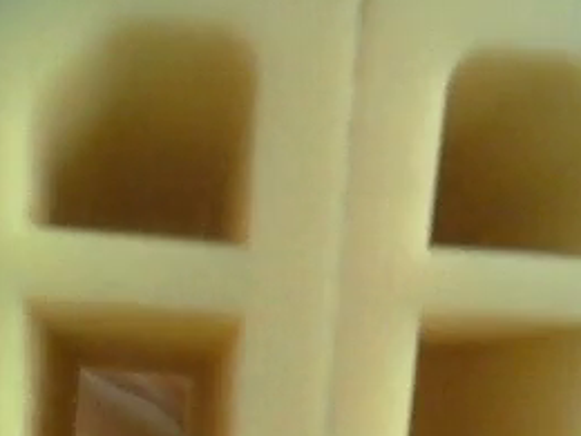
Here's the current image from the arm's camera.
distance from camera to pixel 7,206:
4 centimeters
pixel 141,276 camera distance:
4 centimeters
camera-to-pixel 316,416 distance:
4 centimeters
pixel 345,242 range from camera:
4 centimeters
